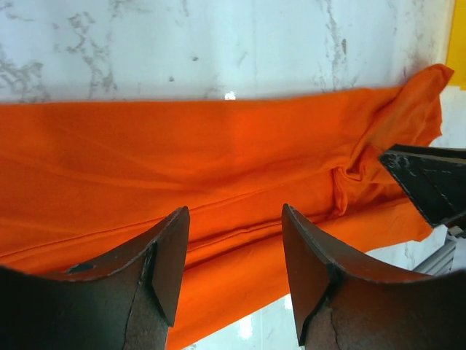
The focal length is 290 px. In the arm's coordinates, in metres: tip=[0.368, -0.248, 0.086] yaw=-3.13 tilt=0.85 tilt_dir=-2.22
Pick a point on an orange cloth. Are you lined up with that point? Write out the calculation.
Orange cloth: pixel (183, 161)
Spot straight below the gripper: (179, 183)
Offset right in the image ≈ 0.004 m
Offset up in the image ≈ 0.015 m
Image right, in the arm's axes = (cos(yaw), sin(yaw)) = (cos(-3.13), sin(-3.13)) = (-1.000, -0.012)
Image up, in the arm's axes = (-sin(yaw), cos(yaw)) = (0.012, -1.000)
Move = offset right * image right + offset up * image up = 0.004 * (-1.000, -0.012) + 0.015 * (0.012, -1.000) = (-0.004, -0.015) m
Target = tip + move = (0.368, -0.248) + (-0.004, -0.015) = (0.364, -0.263) m
Length of the move = sqrt((-0.004)^2 + (-0.015)^2) = 0.016 m
Lined up (within 0.02 m)? 0.016 < 0.02, so yes
